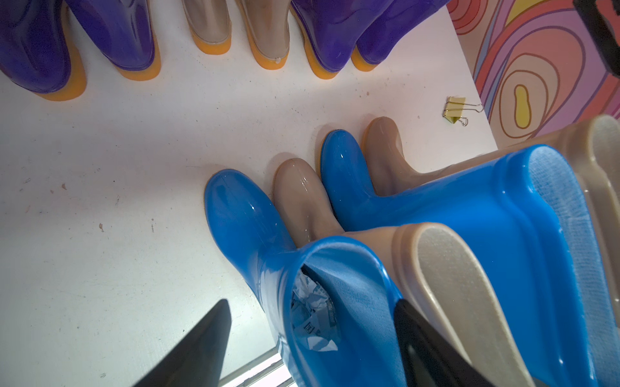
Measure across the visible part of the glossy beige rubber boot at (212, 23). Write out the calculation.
Real size ≈ 5.8 cm
Endpoints: (190, 29), (229, 20)
Size in the image = √((229 - 190)² + (29 - 20)²) = 40 px
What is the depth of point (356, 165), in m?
0.345
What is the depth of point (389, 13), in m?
0.333
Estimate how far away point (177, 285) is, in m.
0.294
